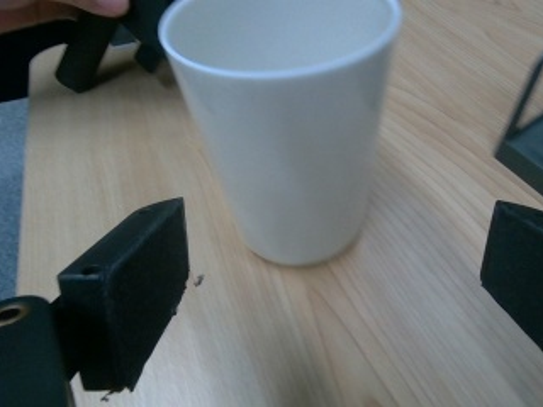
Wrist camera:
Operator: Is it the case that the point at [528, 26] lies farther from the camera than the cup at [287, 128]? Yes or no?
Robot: yes
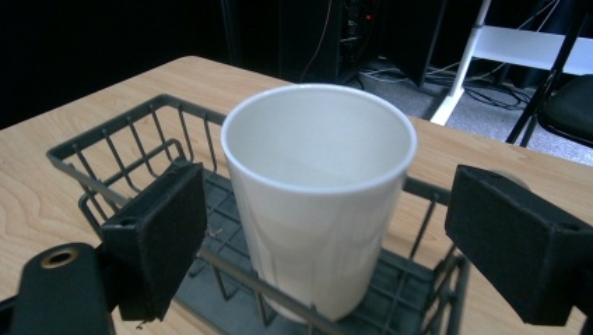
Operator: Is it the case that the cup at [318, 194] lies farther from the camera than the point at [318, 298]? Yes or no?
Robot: no
